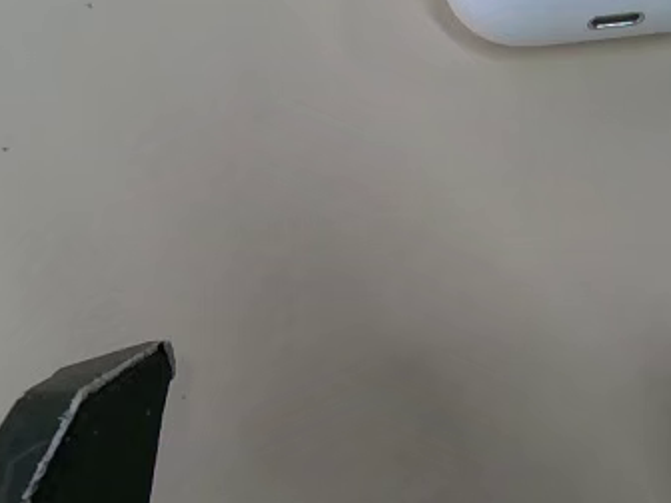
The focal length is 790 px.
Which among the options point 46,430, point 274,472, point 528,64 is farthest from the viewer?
point 528,64

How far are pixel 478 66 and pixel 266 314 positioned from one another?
0.051 metres

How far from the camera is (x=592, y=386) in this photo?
10.2 cm

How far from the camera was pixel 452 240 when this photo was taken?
11.3 centimetres

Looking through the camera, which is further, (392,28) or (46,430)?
(392,28)

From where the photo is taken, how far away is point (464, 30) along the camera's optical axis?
127mm

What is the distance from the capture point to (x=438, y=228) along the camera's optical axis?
11.4cm

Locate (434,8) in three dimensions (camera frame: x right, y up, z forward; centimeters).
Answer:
(1.6, 3.9, 13.0)

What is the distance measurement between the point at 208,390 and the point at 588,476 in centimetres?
5.1

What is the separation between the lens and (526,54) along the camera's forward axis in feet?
0.406

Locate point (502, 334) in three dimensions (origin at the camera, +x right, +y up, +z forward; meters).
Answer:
(0.023, -0.011, 0.106)

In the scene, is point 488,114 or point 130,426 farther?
point 488,114

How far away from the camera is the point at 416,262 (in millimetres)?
112

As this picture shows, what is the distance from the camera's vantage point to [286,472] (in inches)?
3.92

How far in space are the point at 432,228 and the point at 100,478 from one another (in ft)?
0.194

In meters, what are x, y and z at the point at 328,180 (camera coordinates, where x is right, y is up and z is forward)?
(-0.001, 0.010, 0.120)

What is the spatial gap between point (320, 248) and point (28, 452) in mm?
56

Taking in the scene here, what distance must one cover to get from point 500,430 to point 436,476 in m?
0.010

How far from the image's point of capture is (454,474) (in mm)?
98

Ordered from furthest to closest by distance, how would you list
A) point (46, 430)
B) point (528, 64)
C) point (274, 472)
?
point (528, 64) > point (274, 472) > point (46, 430)

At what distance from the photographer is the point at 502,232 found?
0.369 ft

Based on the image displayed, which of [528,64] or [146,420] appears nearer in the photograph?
[146,420]
